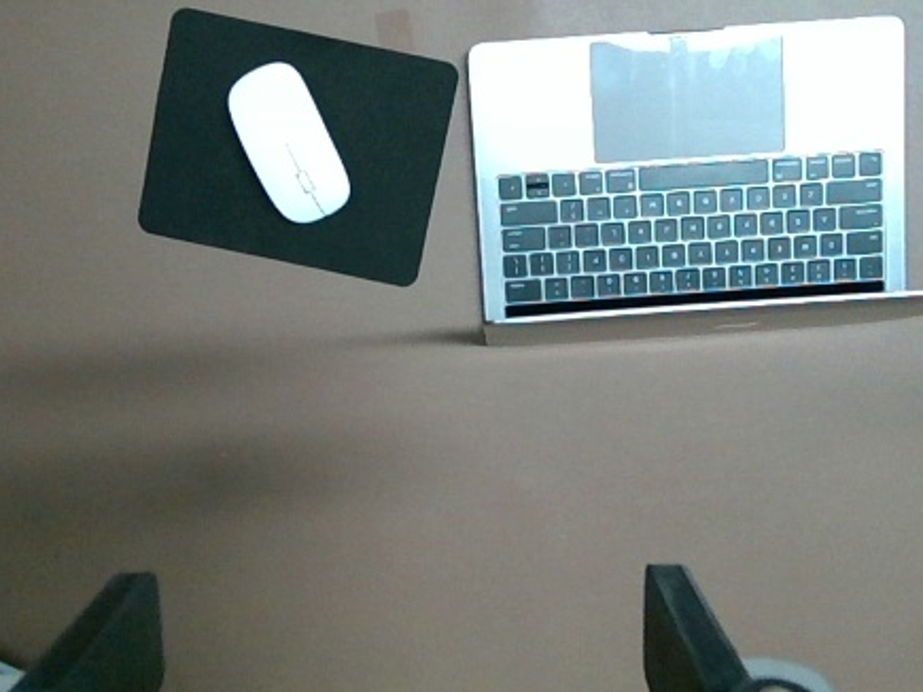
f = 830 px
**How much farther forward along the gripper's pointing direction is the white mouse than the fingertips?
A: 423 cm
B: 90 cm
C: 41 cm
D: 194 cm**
C

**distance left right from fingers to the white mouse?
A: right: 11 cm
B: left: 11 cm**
B

